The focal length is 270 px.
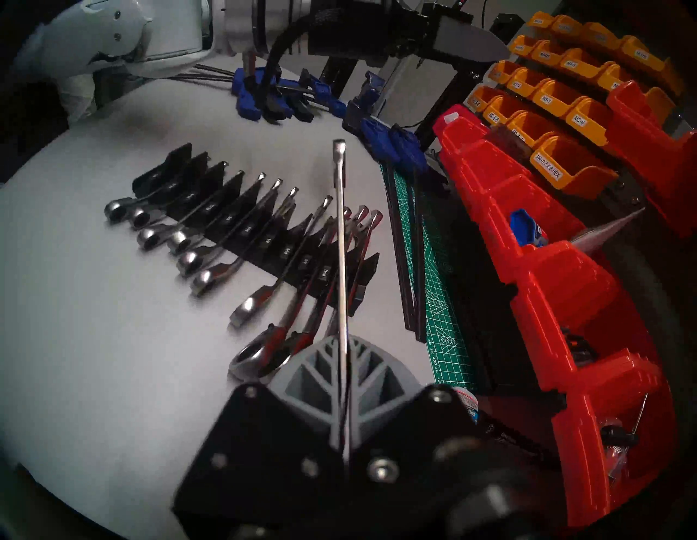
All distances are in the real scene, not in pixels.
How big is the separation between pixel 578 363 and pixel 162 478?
33.3 cm

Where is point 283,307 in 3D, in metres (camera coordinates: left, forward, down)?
(0.050, 0.214, 0.033)

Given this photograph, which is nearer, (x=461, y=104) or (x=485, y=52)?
(x=485, y=52)

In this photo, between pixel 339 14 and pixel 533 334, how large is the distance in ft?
0.88

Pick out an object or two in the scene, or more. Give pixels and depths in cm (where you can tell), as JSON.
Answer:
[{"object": "black rack", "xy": [290, 259], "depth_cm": 22.1}, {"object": "slim chrome wrench", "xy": [340, 240]}]

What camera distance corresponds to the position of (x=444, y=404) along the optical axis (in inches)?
2.70

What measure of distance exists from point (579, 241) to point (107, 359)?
368mm

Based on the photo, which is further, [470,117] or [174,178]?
[470,117]

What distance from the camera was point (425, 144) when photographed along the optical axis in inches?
22.74

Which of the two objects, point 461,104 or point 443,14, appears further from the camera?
point 461,104

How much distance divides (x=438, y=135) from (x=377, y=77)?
1.054ft

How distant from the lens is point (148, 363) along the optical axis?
0.14m

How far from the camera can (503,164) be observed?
0.34 meters

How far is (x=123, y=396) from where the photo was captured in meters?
0.13

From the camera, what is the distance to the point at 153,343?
15.3 centimetres

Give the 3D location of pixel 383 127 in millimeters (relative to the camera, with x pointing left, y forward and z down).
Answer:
(-86, 551, -302)

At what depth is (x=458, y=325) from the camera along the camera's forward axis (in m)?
0.31

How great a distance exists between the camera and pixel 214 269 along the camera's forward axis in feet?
0.60
